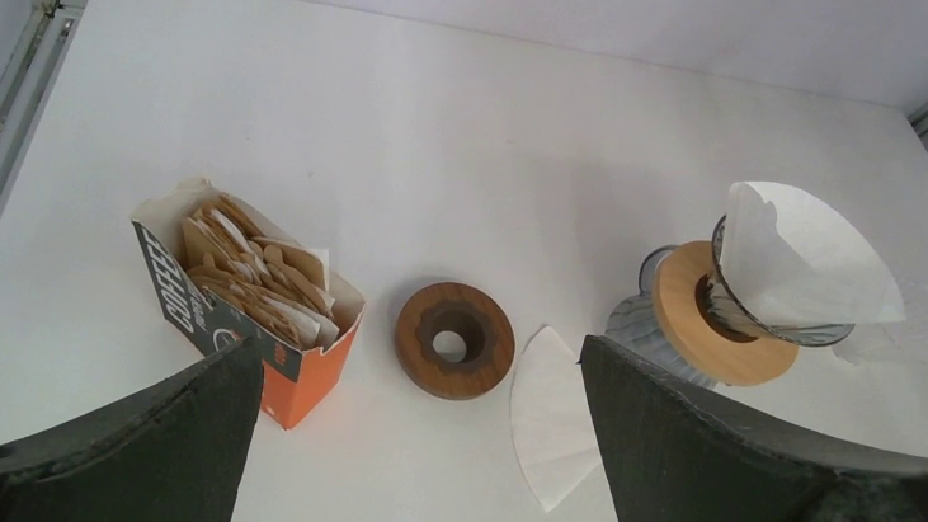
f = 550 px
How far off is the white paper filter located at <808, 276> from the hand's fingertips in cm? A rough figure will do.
30 cm
